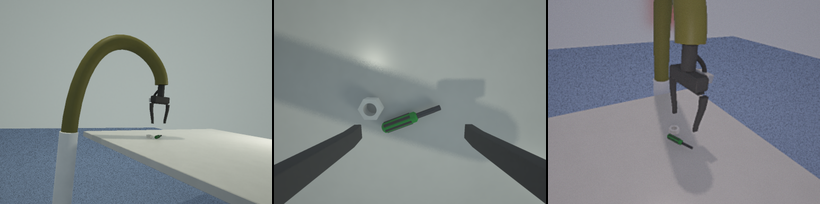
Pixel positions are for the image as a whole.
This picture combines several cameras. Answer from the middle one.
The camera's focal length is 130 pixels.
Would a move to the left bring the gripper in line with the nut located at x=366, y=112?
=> Yes.
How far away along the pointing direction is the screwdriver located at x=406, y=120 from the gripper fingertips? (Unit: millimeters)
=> Close to 67 millimeters.
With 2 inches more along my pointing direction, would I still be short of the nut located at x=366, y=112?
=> Yes.
